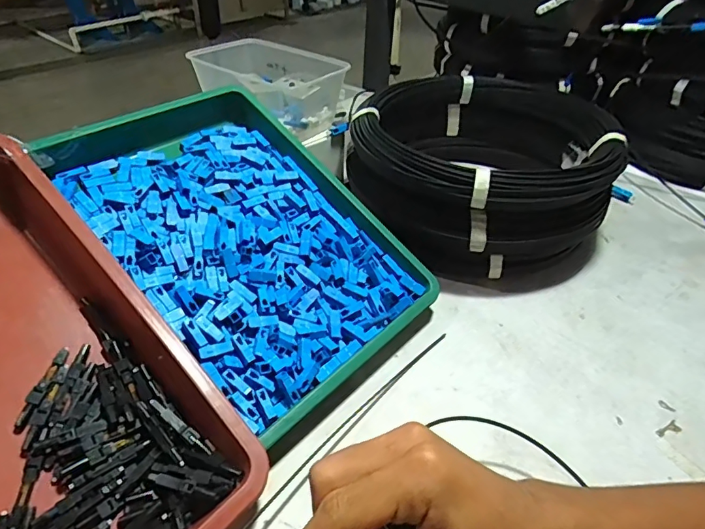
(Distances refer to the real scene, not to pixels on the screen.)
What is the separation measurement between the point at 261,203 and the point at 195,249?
0.274ft

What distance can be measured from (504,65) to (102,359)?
70.3cm

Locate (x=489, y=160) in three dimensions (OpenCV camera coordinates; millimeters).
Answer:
(198, -150, 689)

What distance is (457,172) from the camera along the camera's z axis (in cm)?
43.4

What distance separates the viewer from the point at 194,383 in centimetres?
31.8

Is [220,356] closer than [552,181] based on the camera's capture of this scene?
Yes

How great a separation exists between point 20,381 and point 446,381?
0.320m

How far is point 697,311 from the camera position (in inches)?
18.66

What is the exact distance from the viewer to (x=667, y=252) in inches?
21.49

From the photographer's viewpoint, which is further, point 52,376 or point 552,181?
point 552,181

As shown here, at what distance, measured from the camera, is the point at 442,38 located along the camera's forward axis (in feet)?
2.631

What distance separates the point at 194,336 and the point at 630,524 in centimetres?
29.6

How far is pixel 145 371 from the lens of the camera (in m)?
0.346

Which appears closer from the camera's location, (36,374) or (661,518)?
(661,518)

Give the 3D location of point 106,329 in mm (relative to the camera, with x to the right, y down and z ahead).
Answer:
(-184, 49, 357)

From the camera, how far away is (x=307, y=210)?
47.2 cm

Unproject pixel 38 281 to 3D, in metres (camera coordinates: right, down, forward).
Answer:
(-0.242, 0.013, 0.368)

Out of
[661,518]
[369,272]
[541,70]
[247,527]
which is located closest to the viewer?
[661,518]

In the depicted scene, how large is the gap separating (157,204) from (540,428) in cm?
37.3

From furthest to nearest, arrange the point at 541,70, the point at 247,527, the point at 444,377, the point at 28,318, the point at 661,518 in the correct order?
the point at 541,70 > the point at 444,377 > the point at 28,318 > the point at 247,527 > the point at 661,518

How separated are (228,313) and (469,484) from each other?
234 mm

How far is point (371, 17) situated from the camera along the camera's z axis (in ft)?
2.776

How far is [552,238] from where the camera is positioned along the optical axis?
0.472 m
